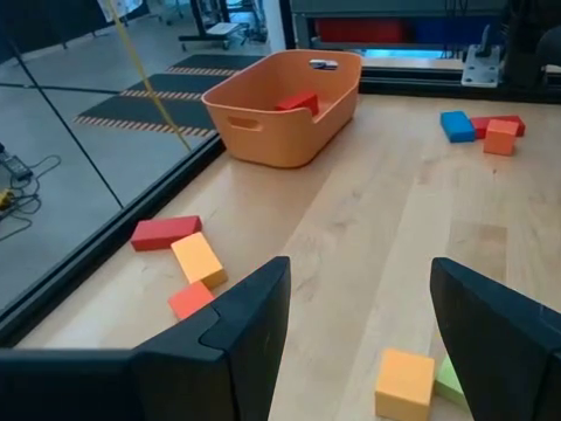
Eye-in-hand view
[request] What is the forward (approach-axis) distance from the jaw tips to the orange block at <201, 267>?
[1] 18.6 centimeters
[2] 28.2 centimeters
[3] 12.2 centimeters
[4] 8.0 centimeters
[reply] [1]
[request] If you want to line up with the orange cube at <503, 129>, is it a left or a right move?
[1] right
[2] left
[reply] [1]
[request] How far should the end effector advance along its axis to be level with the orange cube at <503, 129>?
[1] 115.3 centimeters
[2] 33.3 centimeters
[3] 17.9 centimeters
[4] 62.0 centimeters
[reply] [2]
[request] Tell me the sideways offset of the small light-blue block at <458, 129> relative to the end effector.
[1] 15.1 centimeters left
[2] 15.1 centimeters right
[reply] [2]
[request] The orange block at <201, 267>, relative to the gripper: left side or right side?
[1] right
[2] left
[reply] [2]
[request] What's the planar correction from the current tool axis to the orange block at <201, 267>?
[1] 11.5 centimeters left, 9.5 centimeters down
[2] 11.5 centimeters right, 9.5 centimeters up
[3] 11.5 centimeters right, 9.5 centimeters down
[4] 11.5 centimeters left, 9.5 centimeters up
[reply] [1]
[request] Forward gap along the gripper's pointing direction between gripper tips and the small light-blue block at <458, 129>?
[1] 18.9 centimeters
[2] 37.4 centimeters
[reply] [2]
